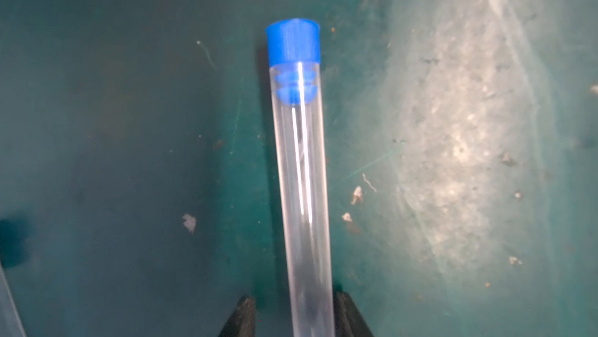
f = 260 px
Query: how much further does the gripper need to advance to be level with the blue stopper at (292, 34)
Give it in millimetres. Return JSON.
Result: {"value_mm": 16}
